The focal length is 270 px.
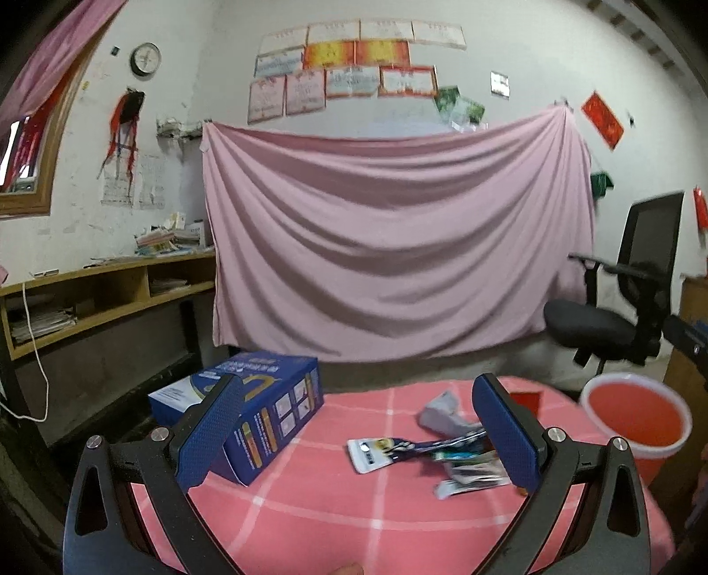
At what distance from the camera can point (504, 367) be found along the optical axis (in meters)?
1.183

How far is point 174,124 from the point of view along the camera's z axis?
2.895ft

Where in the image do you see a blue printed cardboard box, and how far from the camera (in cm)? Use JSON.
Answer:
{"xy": [261, 412], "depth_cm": 24.9}

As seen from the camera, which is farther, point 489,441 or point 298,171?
point 298,171

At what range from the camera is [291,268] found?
1.085 metres

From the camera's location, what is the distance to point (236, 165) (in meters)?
1.023

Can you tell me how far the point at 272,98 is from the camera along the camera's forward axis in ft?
3.363

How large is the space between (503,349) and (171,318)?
1.659m

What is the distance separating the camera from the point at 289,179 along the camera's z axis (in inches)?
41.36

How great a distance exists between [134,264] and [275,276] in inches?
23.65

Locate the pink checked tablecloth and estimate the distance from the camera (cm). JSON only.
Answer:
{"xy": [336, 500], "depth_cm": 20.3}

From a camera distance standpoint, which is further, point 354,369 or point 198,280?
point 354,369

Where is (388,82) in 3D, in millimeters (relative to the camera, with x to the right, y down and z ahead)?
(155, -1014, 969)

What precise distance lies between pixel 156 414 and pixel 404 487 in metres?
0.295

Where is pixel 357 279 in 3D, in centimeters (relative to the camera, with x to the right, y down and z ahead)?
(0.7, -7.7, 109.8)

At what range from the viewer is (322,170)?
3.364 ft

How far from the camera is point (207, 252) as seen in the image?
0.973 m

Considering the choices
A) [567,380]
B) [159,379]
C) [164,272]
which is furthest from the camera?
[567,380]

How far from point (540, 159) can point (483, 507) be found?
4.451 ft
